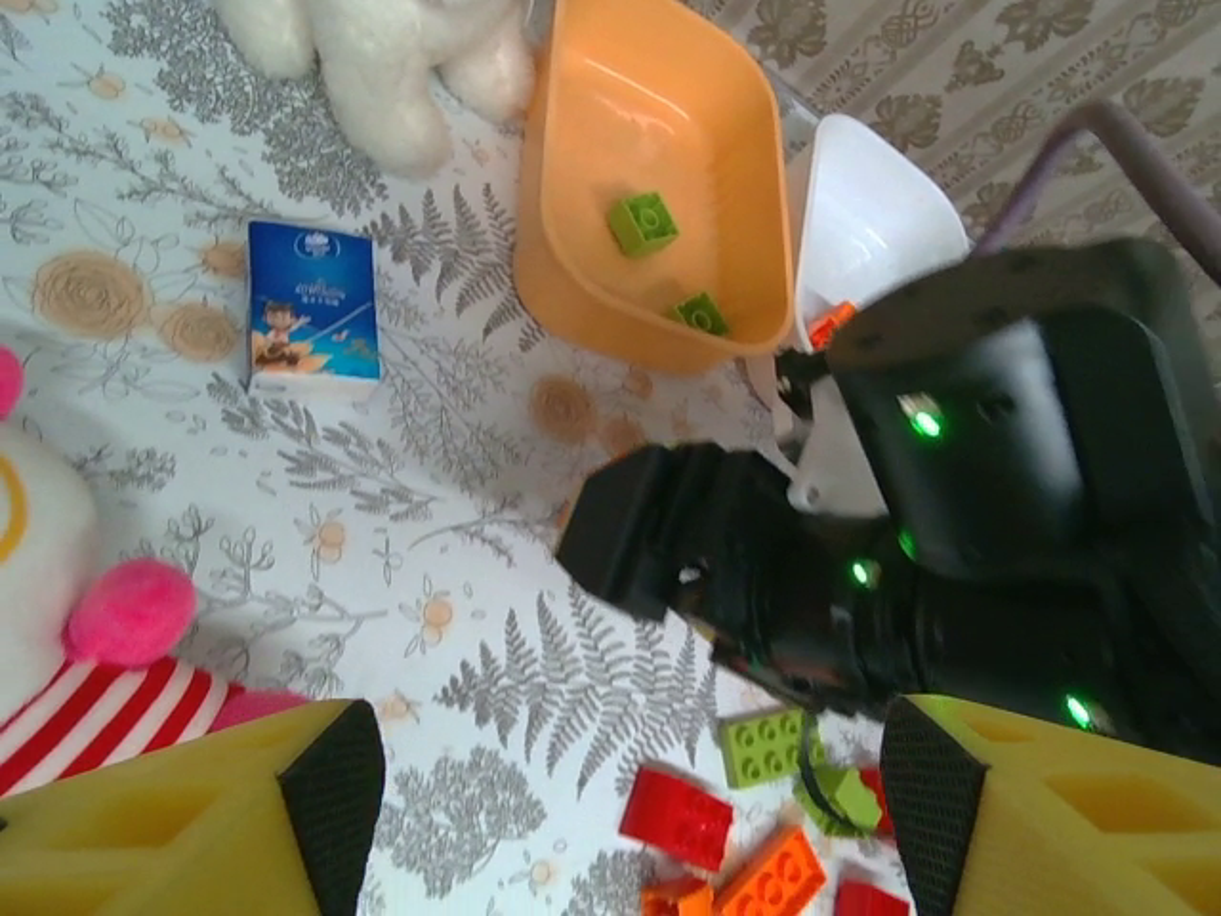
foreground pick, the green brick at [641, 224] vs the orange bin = the green brick
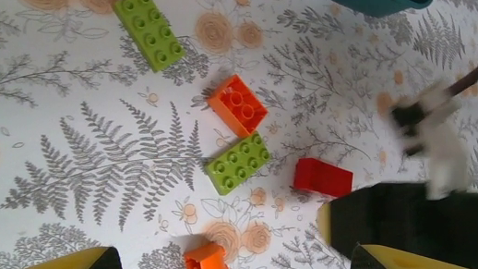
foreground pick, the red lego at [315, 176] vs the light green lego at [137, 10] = the light green lego
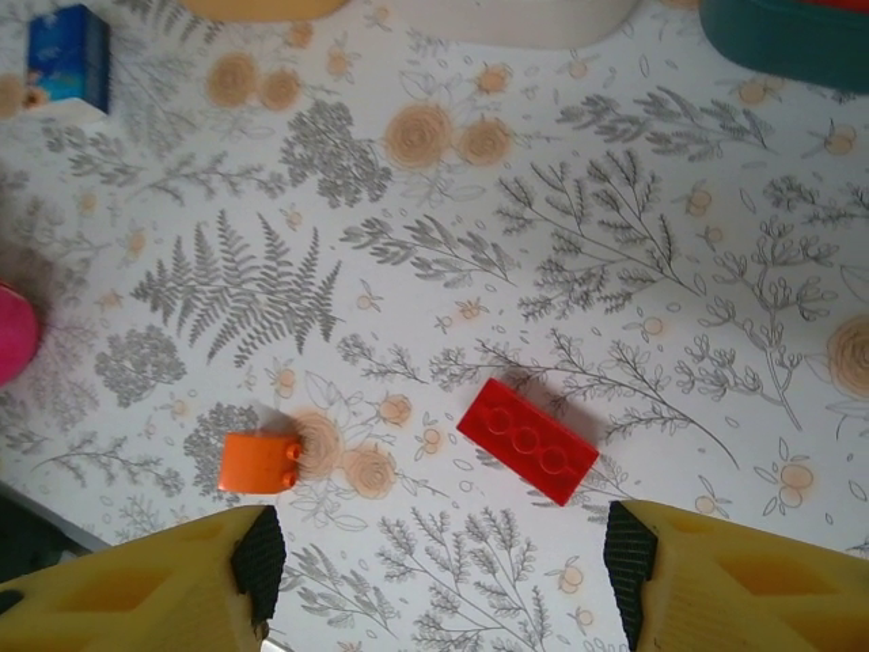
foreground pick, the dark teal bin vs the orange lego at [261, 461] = the dark teal bin
